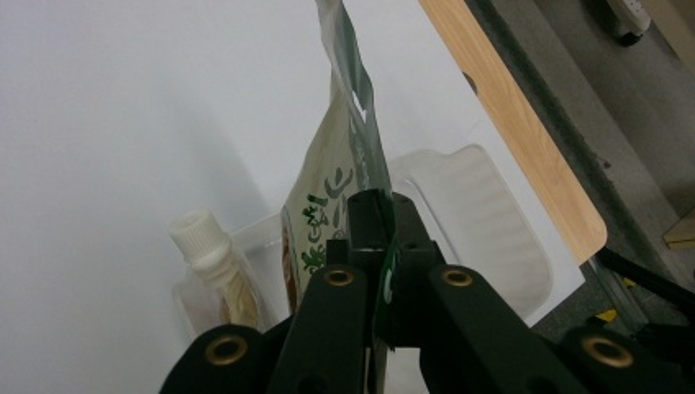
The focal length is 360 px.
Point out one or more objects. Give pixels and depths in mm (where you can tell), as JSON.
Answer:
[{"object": "clear plastic tray", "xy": [482, 214]}, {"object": "green-and-cream pouch", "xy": [331, 204]}, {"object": "white cap", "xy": [208, 263], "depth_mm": 135}]

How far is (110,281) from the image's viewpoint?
261mm

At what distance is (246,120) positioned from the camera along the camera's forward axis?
0.321m

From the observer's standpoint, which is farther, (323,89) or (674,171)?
(674,171)

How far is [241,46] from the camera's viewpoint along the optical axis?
33.9 centimetres

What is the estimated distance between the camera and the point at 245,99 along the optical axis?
0.326m

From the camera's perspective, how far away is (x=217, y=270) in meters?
0.138

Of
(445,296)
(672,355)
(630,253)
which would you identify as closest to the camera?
(445,296)

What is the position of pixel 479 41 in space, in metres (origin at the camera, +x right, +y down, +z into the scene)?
(0.170, -0.199, 0.451)

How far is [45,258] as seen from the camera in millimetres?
254

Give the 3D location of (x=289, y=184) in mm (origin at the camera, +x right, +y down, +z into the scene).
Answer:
(-50, -12, 316)

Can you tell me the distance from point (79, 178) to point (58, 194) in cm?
1.8

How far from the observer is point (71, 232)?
26.3 centimetres

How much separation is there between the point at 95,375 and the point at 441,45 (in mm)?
442

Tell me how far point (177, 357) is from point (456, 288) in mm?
260

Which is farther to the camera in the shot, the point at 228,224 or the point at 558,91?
the point at 558,91

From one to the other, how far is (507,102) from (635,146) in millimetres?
1255

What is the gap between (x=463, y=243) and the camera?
1.092 feet
